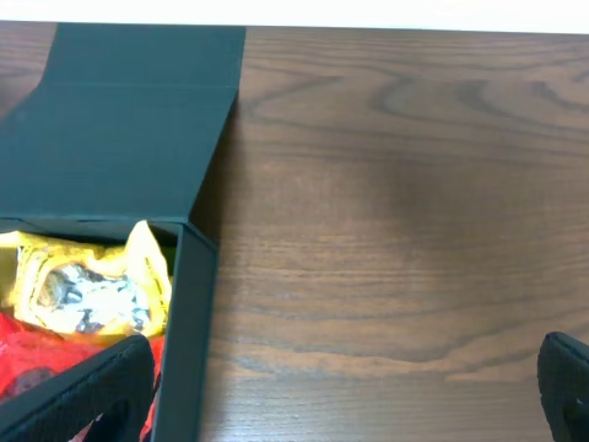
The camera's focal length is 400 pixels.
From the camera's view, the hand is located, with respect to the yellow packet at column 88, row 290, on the right.
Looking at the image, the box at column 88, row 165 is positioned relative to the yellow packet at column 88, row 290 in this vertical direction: up.
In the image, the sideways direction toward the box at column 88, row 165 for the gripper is left.
